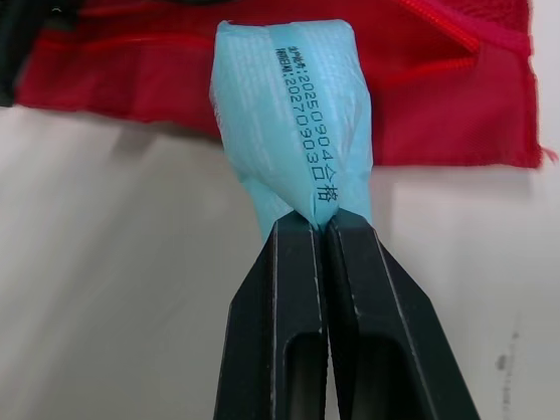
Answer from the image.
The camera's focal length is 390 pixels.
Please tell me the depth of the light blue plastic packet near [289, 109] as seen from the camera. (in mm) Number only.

98

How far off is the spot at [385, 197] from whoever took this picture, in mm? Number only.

137

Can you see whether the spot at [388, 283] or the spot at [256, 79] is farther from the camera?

spot at [256, 79]

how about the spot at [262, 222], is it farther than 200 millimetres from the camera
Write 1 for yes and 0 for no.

0

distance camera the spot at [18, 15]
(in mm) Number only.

125

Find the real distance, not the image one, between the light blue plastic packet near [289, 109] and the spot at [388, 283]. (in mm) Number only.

52

